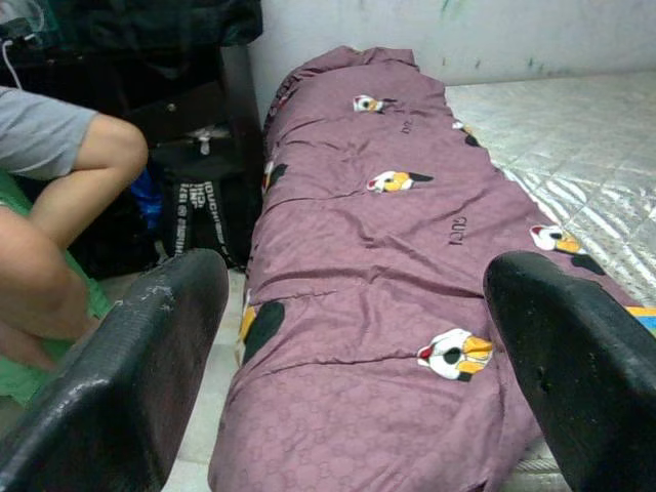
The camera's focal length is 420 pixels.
Which is the far one, point 605,247 or point 126,379? -> Of point 605,247 and point 126,379, the camera is farther from point 605,247.
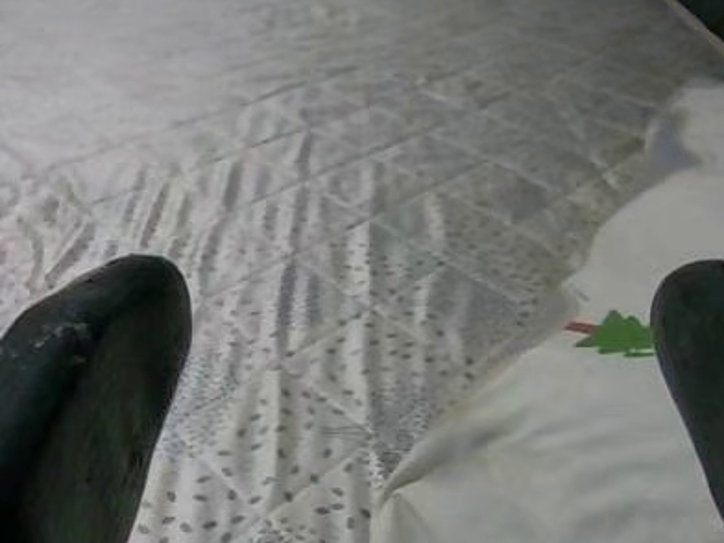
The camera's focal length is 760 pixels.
Which is the far one, point 379,168 or point 410,279? -> Of point 379,168 and point 410,279, the camera is farther from point 379,168.
